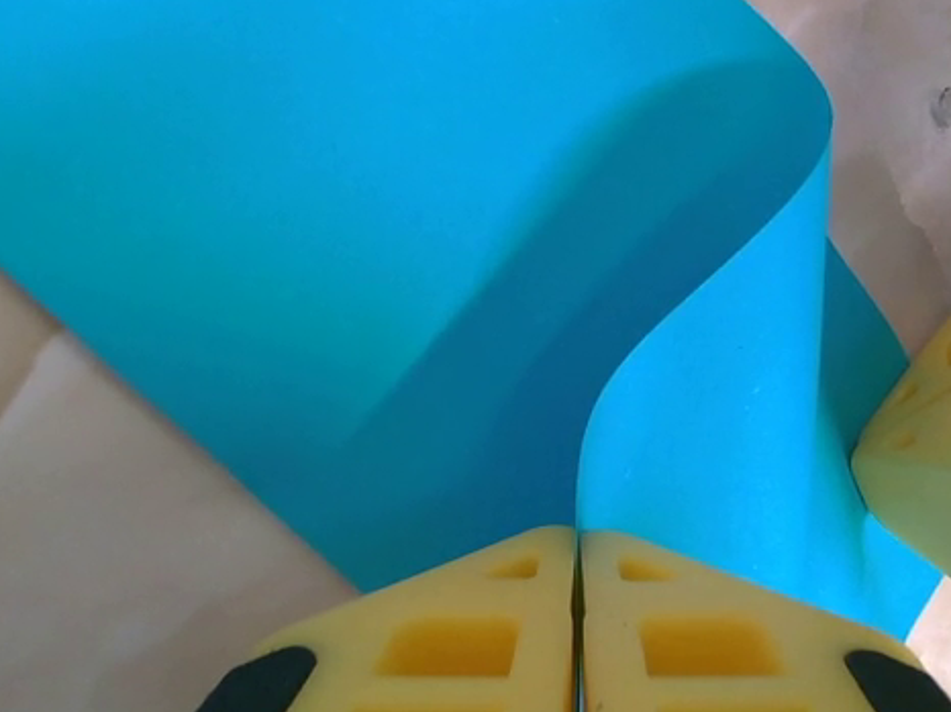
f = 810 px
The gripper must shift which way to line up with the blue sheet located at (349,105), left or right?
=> Left, no doubt.
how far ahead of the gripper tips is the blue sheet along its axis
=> Around 2.9 centimeters to go.
